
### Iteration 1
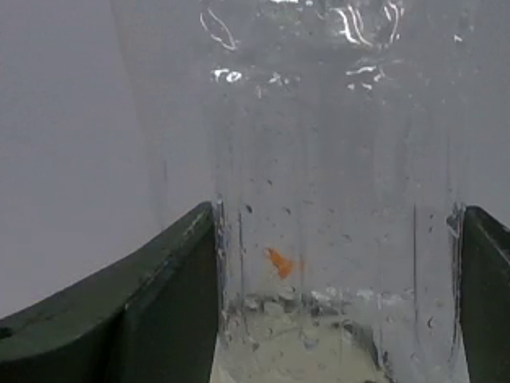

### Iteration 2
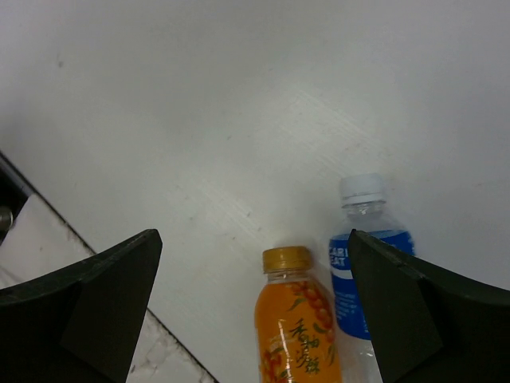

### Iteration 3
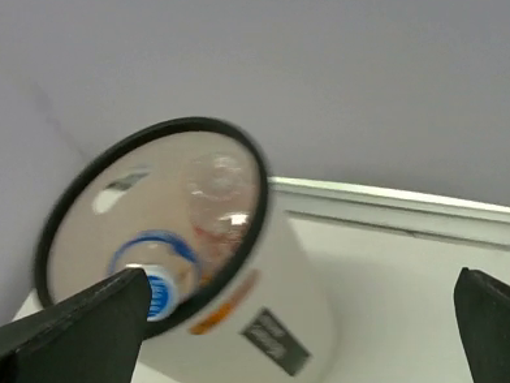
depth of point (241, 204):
40.0 cm.
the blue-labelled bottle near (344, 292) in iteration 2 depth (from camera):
22.1 cm.
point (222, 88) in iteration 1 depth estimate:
18.1 cm.
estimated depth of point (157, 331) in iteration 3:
31.6 cm.
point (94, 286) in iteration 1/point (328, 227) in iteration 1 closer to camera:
Point (94, 286) in iteration 1.
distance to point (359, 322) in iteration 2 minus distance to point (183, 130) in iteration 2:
-10.3 cm.
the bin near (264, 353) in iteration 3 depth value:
39.1 cm.
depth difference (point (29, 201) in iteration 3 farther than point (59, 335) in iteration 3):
68.4 cm.
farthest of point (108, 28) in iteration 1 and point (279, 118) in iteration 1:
Point (108, 28) in iteration 1.
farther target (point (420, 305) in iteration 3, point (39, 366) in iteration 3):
Point (420, 305) in iteration 3.
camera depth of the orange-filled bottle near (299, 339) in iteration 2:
22.5 cm.
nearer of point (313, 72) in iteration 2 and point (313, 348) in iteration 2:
Point (313, 348) in iteration 2.
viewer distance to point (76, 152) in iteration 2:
35.5 cm.
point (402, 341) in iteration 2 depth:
9.1 cm.
